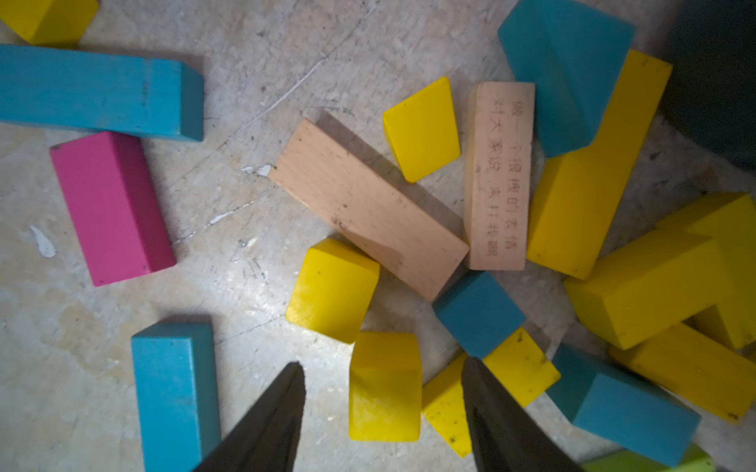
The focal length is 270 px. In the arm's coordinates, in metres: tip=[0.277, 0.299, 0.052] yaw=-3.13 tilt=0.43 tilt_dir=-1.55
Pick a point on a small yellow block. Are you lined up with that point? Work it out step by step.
Small yellow block: at (384, 384)
Spot straight below the gripper: (381, 361)
Offset right in the image ≈ 0.001 m
Offset up in the image ≈ -0.008 m
Image right, in the arm's axes = (cos(yaw), sin(yaw)) = (cos(-3.13), sin(-3.13)) = (-1.000, -0.012)
Image up, in the arm's axes = (-sin(yaw), cos(yaw)) = (0.012, -1.000)
Move = offset right × image right + offset up × image up = 0.001 × (-1.000, -0.012) + (-0.008) × (0.012, -1.000) = (-0.001, 0.008) m
Target = tip + move = (0.277, 0.299) + (-0.001, 0.008) = (0.276, 0.307) m
Distance to move = √((-0.001)² + 0.008²) = 0.008 m
Lined up (within 0.02 m)? 0.008 < 0.02, so yes
